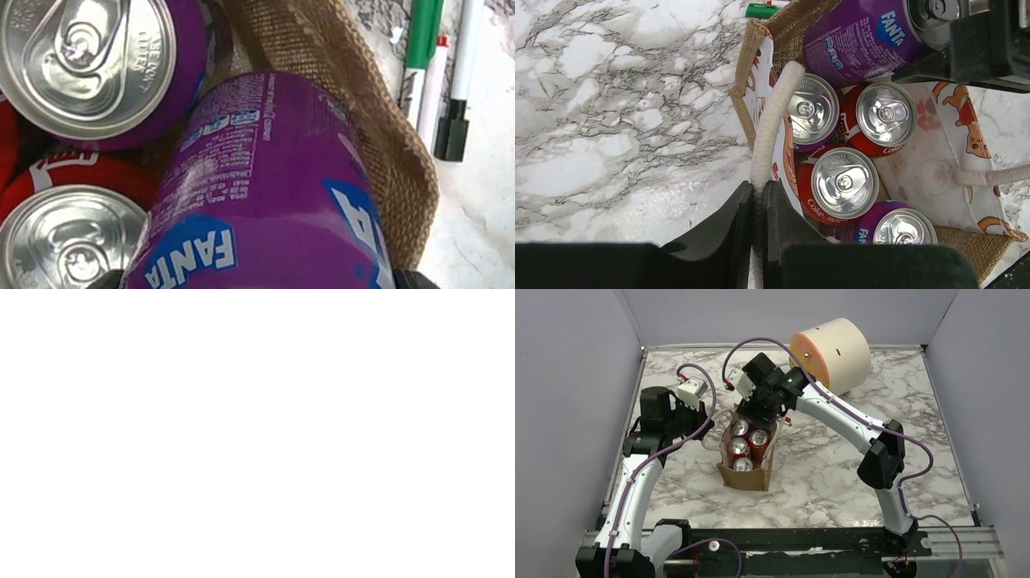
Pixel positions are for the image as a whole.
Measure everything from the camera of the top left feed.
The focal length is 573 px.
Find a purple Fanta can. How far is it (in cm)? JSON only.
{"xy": [259, 236], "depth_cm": 11.2}
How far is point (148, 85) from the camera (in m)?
0.166
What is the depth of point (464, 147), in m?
0.307
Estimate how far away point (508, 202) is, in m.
0.335
